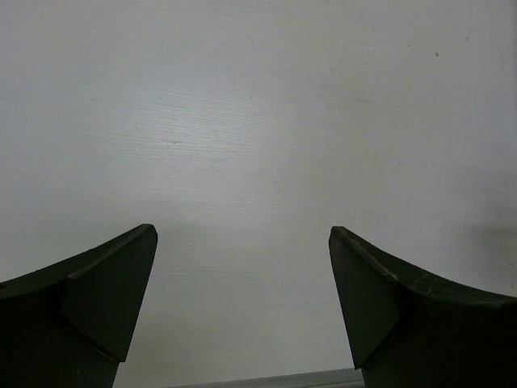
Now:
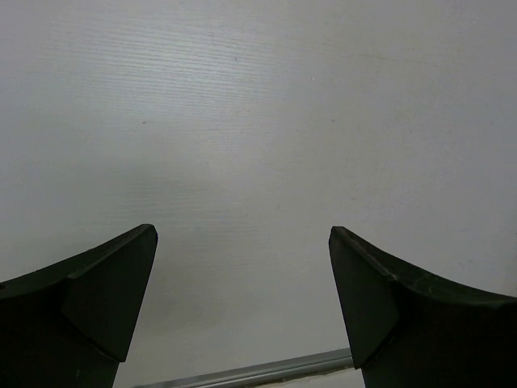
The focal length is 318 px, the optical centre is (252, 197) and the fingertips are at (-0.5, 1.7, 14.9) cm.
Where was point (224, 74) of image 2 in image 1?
[241, 108]
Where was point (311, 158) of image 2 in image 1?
[313, 180]
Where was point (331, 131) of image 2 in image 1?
[330, 158]
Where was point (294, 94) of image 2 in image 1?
[299, 126]
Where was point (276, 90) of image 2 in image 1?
[284, 122]
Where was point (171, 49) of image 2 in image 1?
[199, 87]
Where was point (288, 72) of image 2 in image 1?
[294, 109]
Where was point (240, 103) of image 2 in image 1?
[254, 132]
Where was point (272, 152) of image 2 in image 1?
[280, 173]
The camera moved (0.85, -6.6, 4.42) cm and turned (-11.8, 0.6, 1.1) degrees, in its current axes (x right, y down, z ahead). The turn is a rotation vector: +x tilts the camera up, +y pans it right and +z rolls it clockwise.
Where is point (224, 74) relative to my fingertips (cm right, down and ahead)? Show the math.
In image 1: (241, 108)
Lens distortion: small
Corrected for the turn = (241, 108) rotated by (11.8, -0.6, -1.1) degrees = (234, 32)
Parallax in y = 32 - 74 = -42 px
Pixels from centre = 32 - 197 = -165 px
Depth = (focal length * move down - pixels from centre * move ahead) / parallax = (318 * (-6.6) - (-165) * 4.42) / (-42) = (-2098.8 - (-729.3)) / (-42) = -1369.5 / (-42) = 32.6 cm
Right of the camera = (x - centre x) * depth / focal length = (224 - 252) * 32.6 / 318 = -2.9 cm
Down from the camera = (y - centre y) * depth / focal length = (74 - 197) * 32.6 / 318 = -12.6 cm
Offset = (right, down, depth) - fingertips = (-2.9, -12.6, 32.6) - (-0.5, 1.7, 14.9) = (-2.4, -14.3, 17.7) cm
If I closed now, would that point be between the fingertips? no
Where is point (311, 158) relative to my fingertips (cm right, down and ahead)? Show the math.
In image 1: (313, 180)
Lens distortion: small
Corrected for the turn = (313, 180) rotated by (11.8, -0.6, -1.1) degrees = (311, 112)
Parallax in y = 112 - 158 = -46 px
Pixels from centre = 112 - 197 = -85 px
Depth = (focal length * move down - pixels from centre * move ahead) / parallax = (318 * (-6.6) - (-85) * 4.42) / (-46) = (-2098.8 - (-375.7)) / (-46) = -1723.1 / (-46) = 37.5 cm
Right of the camera = (x - centre x) * depth / focal length = (311 - 252) * 37.5 / 318 = 7.0 cm
Down from the camera = (y - centre y) * depth / focal length = (158 - 197) * 37.5 / 318 = -4.6 cm
Offset = (right, down, depth) - fingertips = (7.0, -4.6, 37.5) - (-0.5, 1.7, 14.9) = (7.5, -6.3, 22.6) cm
If I closed now, would that point be between the fingertips? no
